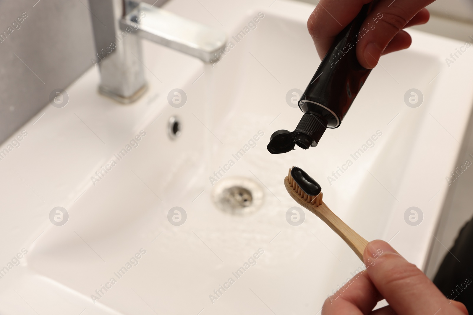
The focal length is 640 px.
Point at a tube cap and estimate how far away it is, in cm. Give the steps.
Location: (299, 135)
Edge pixels: (267, 149), (327, 122)
Size in pixels = sqrt((327 - 267)^2 + (149 - 122)^2) = 66 px
Actual size ≈ 3.9 cm
Depth = focal length * actual size / size in pixels = 640 * 3.9 / 66 = 37.8 cm
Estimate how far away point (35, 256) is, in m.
0.458
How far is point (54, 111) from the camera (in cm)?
56.5
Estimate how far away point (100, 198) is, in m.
0.511
